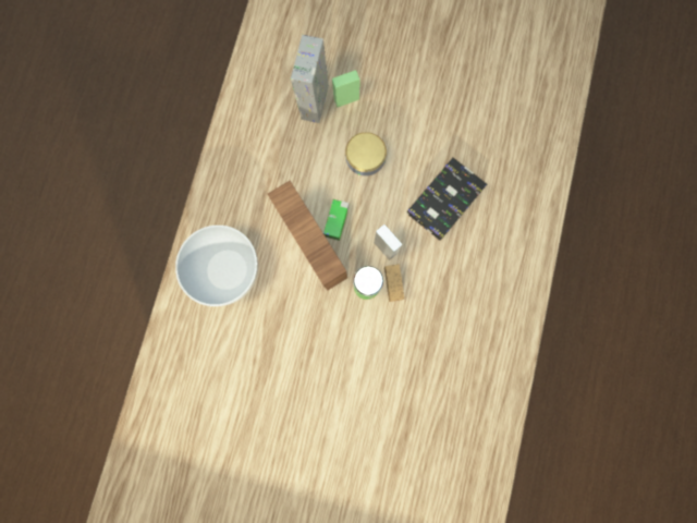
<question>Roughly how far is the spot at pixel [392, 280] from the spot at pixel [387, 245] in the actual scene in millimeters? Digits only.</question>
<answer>85</answer>
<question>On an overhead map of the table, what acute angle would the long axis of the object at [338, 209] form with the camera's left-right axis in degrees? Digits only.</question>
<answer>75</answer>
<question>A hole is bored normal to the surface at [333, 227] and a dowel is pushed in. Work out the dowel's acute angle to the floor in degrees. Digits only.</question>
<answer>90</answer>
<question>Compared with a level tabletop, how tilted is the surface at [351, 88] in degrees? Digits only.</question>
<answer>90</answer>
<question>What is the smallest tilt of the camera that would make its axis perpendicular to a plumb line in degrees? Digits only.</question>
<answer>82</answer>
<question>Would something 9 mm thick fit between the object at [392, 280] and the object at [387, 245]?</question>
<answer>yep</answer>
